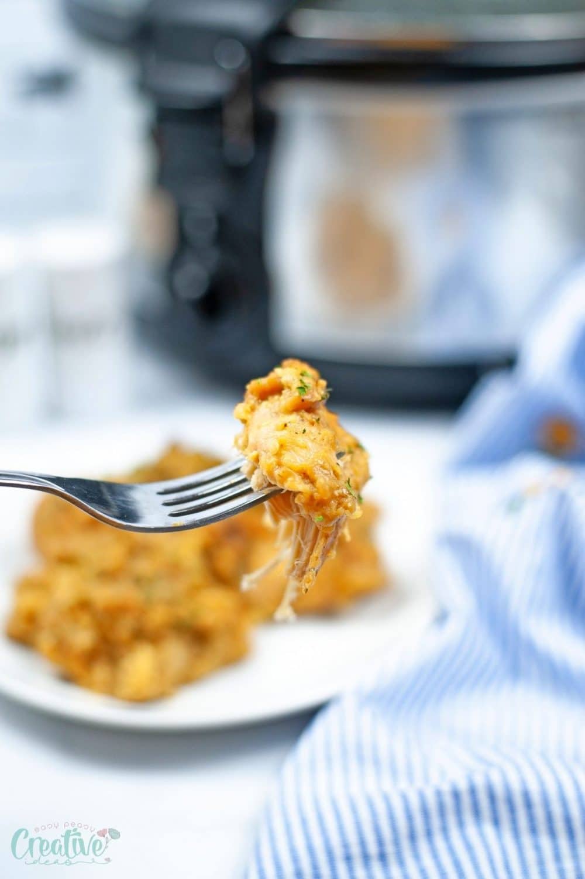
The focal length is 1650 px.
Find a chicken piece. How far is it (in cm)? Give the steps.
Position in the image: (300, 470)
Opposite edges: (288, 360), (293, 616)
Size in the image = √((293 − 288)² + (616 − 360)²) = 256 px
Physical size ≈ 8.8 cm
Distance from the camera = focal length × physical size / size in the image = 1650 × 8.8 / 256 = 56.7 cm
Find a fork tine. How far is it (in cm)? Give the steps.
Position in the image: (222, 509)
Opposite edges: (175, 524), (280, 490)
Size in the image = √((280 − 175)² + (524 − 490)²) = 110 px
Physical size ≈ 3.8 cm
Distance from the camera = focal length × physical size / size in the image = 1650 × 3.8 / 110 = 57.0 cm
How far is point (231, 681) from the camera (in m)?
0.719
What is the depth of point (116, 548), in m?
0.725
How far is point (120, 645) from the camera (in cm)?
69.3
